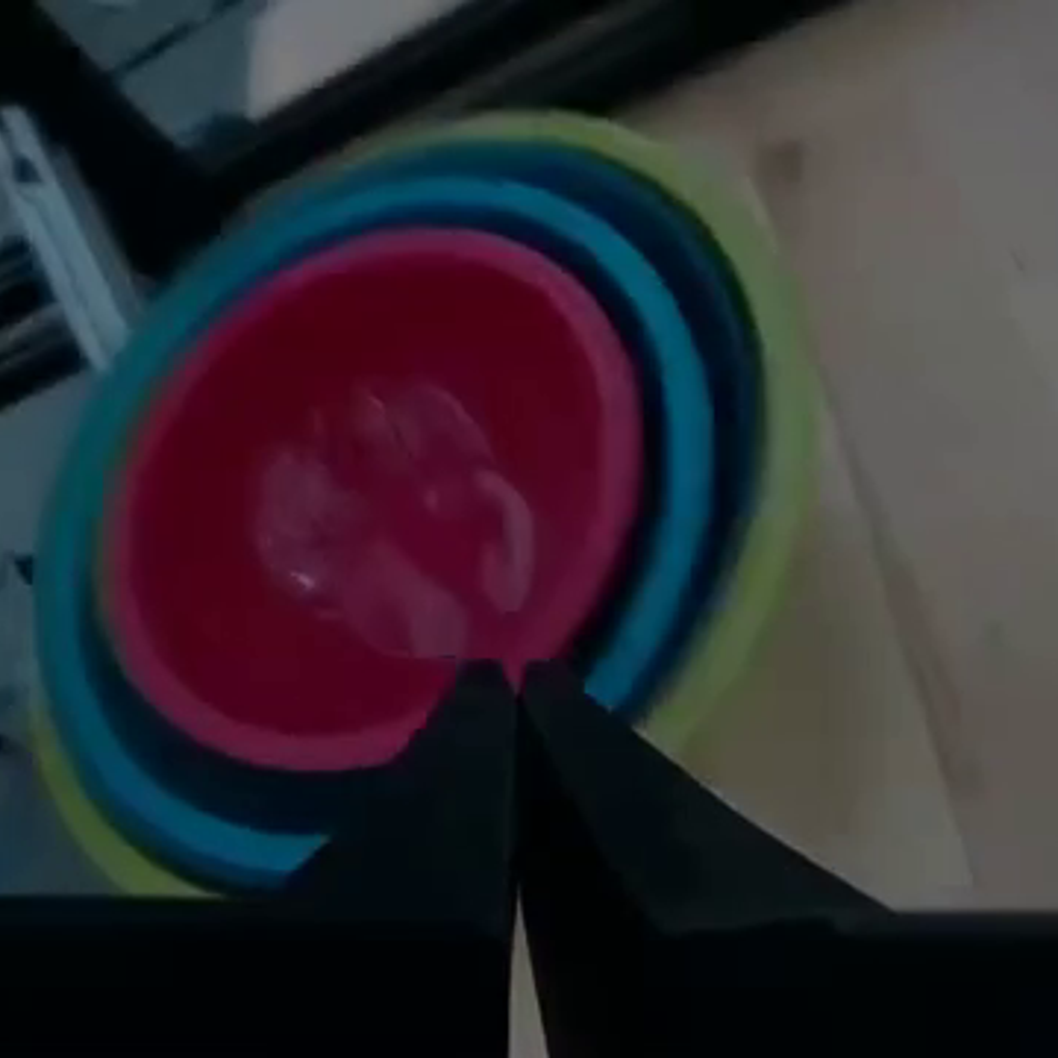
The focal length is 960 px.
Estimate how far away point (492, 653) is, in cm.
17.4
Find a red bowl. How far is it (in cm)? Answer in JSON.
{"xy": [371, 504], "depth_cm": 20.5}
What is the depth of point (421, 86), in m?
0.36
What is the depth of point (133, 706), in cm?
19.4
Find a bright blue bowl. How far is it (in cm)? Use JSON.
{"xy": [242, 856], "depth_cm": 17.0}
